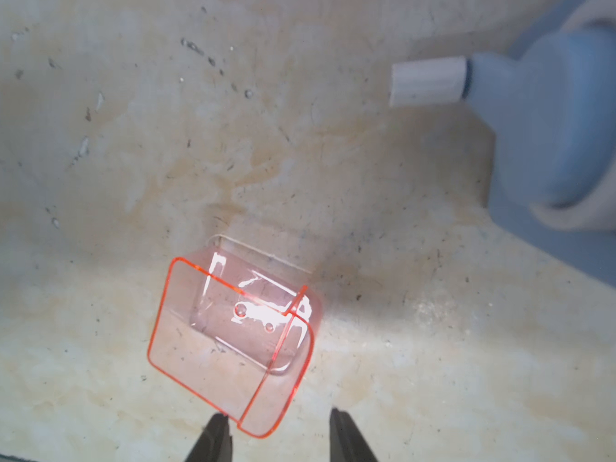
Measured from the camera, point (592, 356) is 12.2 centimeters away.
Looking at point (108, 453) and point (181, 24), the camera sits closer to point (181, 24).
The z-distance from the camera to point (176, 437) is 16.4 centimeters.
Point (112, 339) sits 15.6 centimeters from the camera.
